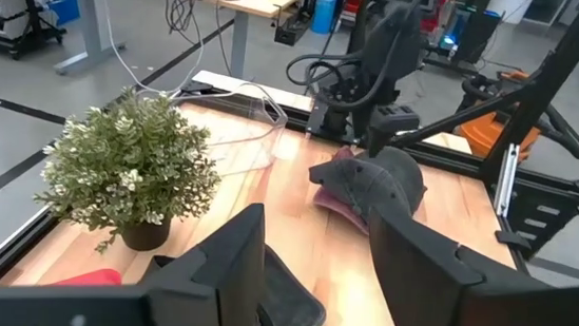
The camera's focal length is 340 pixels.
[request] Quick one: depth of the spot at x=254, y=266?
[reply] Approx. 3.5 in
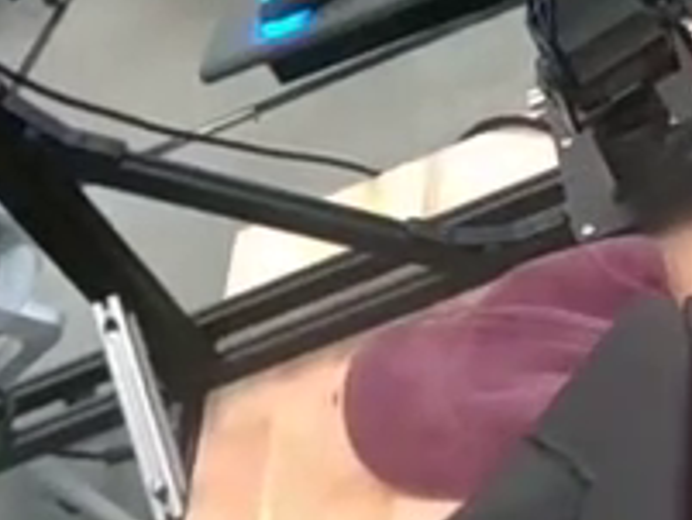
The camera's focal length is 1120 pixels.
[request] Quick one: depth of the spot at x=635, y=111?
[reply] Approx. 28.3 in
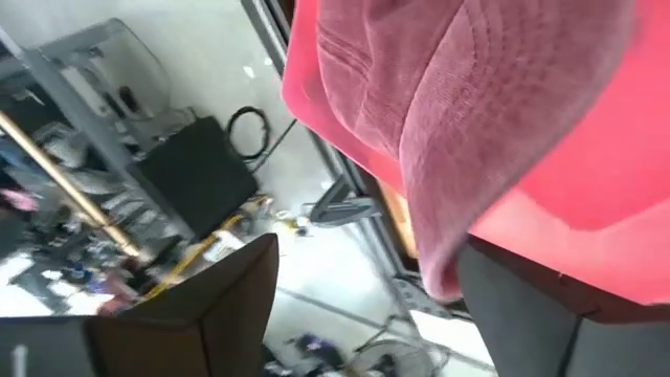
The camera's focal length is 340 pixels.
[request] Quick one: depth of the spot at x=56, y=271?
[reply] Approx. 112.8 in
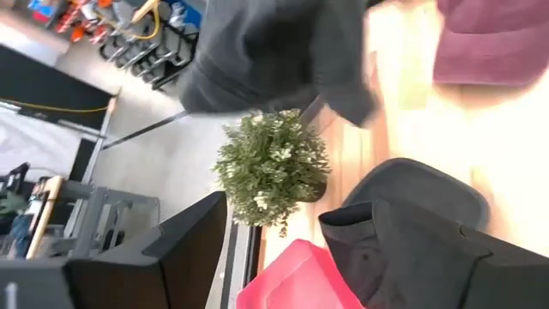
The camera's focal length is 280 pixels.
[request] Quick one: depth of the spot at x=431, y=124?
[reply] Approx. 17.6 in
